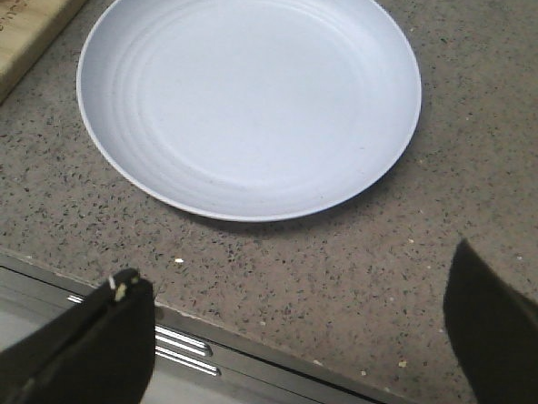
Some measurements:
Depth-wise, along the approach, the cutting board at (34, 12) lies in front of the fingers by 0.256 m.
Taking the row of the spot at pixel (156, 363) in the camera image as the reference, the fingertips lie above it.
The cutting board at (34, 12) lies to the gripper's left.
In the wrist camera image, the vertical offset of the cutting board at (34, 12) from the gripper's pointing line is 0.066 m up.
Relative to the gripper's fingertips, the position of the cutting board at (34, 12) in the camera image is higher.
